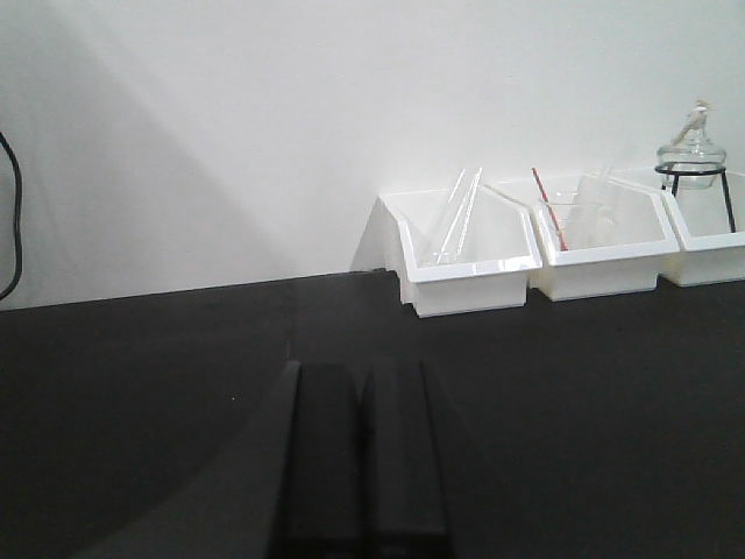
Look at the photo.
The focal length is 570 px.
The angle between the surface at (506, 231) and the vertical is 8 deg.
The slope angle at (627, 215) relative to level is 79 deg.
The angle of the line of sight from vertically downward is 71 deg.
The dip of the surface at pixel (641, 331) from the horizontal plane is 0 deg.
